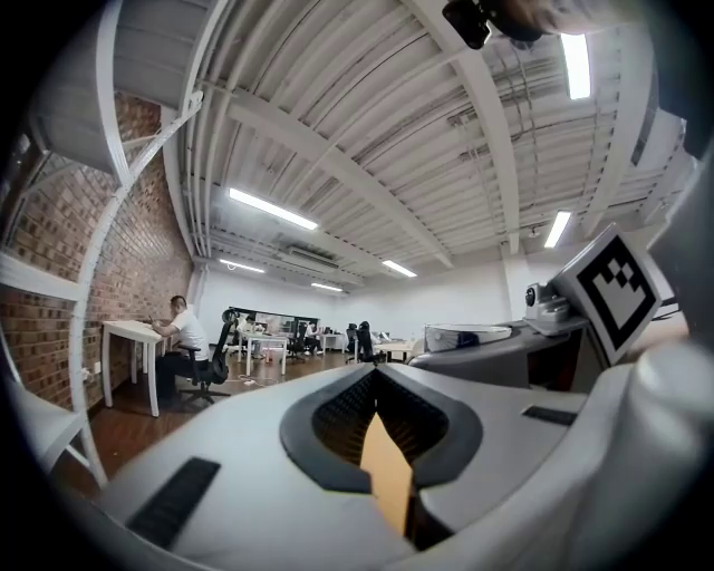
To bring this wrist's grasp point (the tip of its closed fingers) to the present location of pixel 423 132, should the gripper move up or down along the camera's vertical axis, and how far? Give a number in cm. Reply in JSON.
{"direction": "up", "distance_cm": 153.1}

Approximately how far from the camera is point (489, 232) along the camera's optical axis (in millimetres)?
2768

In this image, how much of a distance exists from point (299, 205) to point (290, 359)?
11.418 ft

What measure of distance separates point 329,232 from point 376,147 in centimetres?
189.4

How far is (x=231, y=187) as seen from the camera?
1.321 m

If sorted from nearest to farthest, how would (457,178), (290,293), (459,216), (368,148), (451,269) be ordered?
(368,148)
(457,178)
(459,216)
(451,269)
(290,293)

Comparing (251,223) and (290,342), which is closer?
(251,223)

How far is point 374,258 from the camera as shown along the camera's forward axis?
158.85 inches

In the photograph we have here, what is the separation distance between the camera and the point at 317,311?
180.85 inches

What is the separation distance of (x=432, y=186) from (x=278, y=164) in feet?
6.402

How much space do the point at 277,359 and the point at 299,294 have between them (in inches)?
73.82

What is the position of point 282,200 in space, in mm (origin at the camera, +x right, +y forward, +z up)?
(-1254, 2244, 1259)

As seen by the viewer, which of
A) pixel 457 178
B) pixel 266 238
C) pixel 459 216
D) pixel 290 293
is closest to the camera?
pixel 457 178

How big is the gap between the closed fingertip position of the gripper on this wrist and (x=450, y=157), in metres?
2.207

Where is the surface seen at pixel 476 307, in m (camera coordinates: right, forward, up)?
(2.481, 3.355, -0.538)

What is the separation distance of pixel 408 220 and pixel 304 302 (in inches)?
141.63

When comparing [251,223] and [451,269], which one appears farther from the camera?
[451,269]

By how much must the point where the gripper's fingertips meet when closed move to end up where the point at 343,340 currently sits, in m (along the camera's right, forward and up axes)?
(-0.662, 4.567, -1.605)

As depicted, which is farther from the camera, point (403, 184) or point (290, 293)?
point (290, 293)

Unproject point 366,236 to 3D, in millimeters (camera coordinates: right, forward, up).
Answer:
(14, 3244, 914)

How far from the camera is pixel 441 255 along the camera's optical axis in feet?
11.011

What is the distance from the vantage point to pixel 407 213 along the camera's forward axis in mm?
2367

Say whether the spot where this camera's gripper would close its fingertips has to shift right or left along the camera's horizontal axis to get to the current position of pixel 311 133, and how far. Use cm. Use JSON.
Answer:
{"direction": "left", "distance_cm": 52.1}

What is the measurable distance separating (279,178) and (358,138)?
1.149 m

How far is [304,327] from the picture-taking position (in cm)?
397.1

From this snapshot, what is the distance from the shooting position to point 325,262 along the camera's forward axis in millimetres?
3936

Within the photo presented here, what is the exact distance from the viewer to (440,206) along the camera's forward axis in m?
2.303
